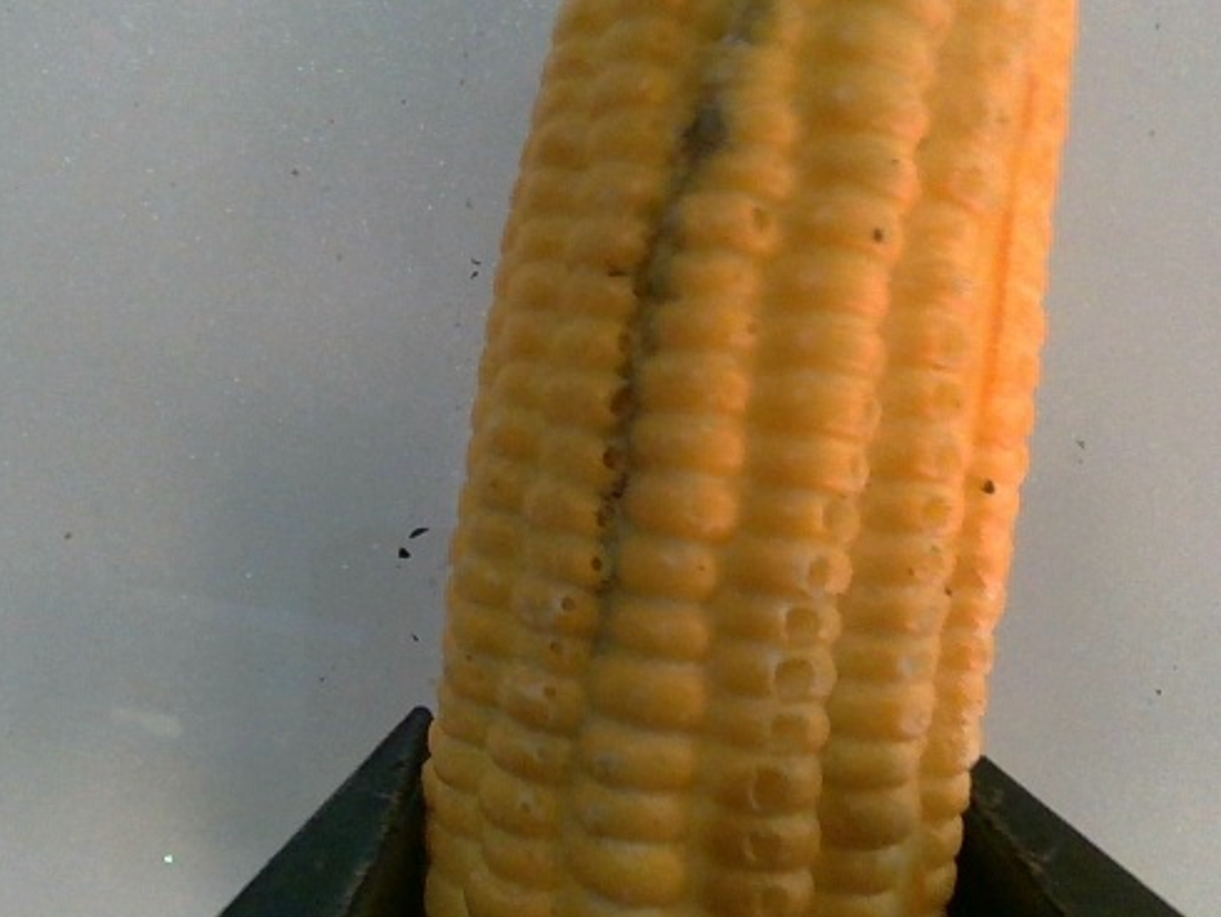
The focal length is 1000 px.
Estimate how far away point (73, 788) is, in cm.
12.3
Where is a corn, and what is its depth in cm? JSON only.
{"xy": [756, 380], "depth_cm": 6.6}
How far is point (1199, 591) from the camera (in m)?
0.118
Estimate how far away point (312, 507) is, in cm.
11.9
